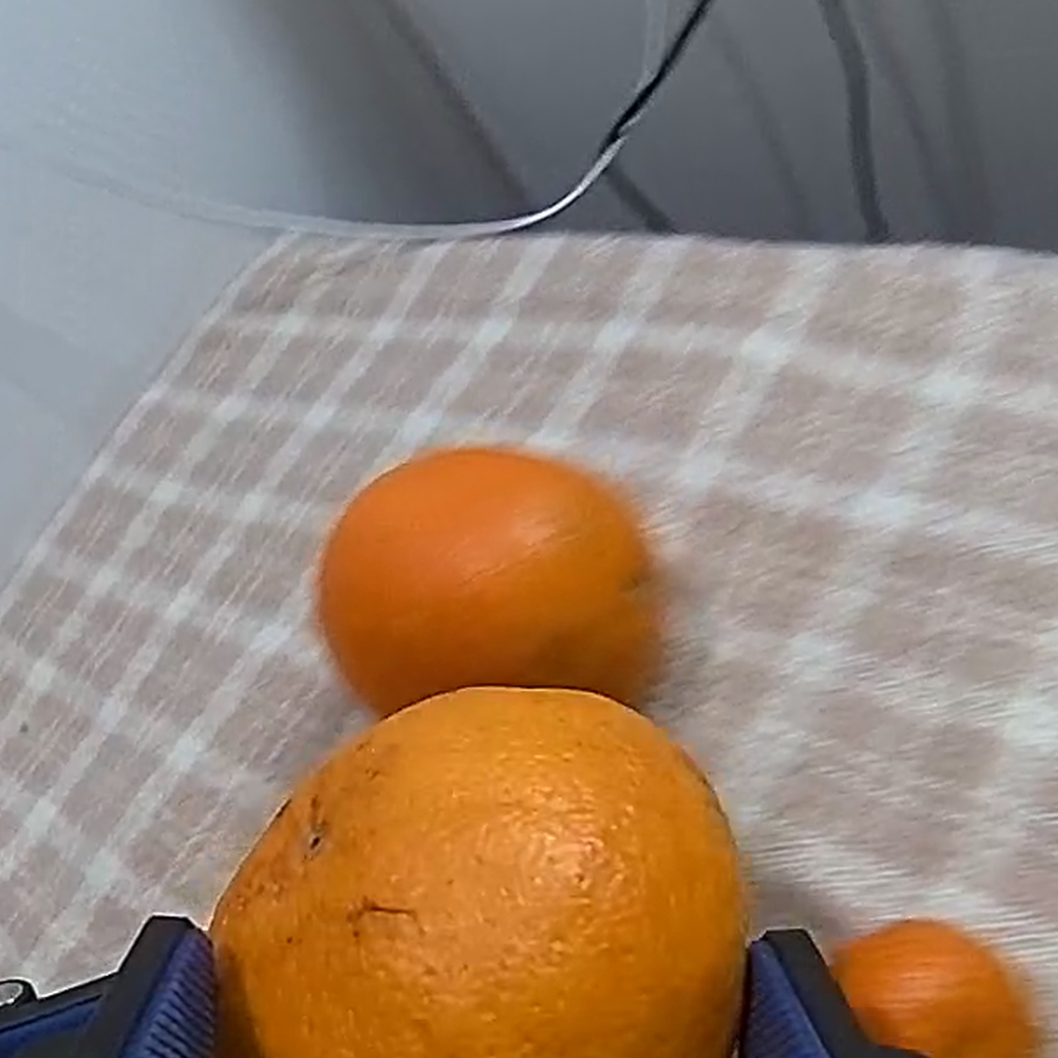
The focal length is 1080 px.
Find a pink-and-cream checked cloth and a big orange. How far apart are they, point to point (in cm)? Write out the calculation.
Pink-and-cream checked cloth: pixel (939, 494), depth ≈ 20.9 cm
Big orange: pixel (473, 565), depth ≈ 19.2 cm
Offset across the image ≈ 10.0 cm
Depth offset = 20.9 - 19.2 = 1.7 cm
Total distance = sqrt(offset across the image^2 + depth offset^2) = sqrt(10.0^2 + 1.7^2) = 10.1 cm
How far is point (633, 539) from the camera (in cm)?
19.8
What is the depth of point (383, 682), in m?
0.207
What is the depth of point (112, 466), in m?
0.391
